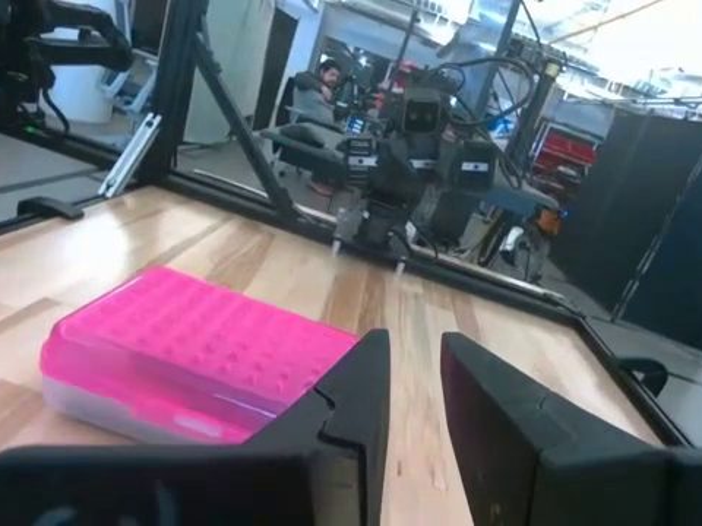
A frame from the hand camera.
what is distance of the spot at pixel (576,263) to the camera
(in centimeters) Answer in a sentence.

The spot at pixel (576,263) lies at roughly 444.9cm from the camera.

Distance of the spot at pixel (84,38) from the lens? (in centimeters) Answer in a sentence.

The range from the camera to the spot at pixel (84,38) is 79.0cm.

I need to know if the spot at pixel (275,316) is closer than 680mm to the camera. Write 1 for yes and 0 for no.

1

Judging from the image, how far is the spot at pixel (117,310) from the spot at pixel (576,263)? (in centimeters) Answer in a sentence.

The distance separating the spot at pixel (117,310) and the spot at pixel (576,263) is roughly 474.0cm.

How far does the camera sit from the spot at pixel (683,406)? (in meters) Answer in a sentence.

The z-distance from the camera to the spot at pixel (683,406) is 2.848m.

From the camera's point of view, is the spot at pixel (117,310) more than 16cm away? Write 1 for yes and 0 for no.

1

